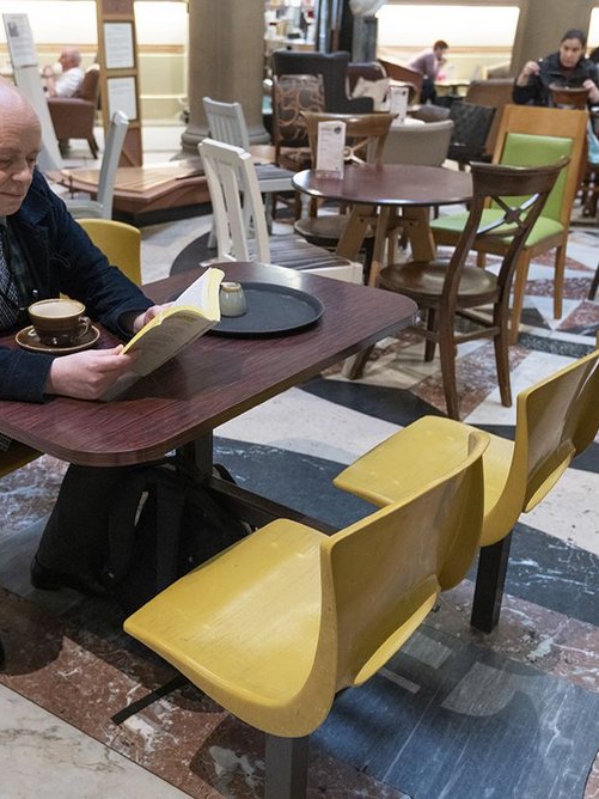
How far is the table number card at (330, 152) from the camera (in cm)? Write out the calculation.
Opposite edges: (332, 120), (329, 176)
Actual span ≈ 26.0 cm
Span in the image = √((332 - 329)² + (176 - 120)²) = 56 px
Focal length ≈ 860 px
Depth = focal length × actual span / span in the image = 860 × 26.0 / 56 = 399.3 cm
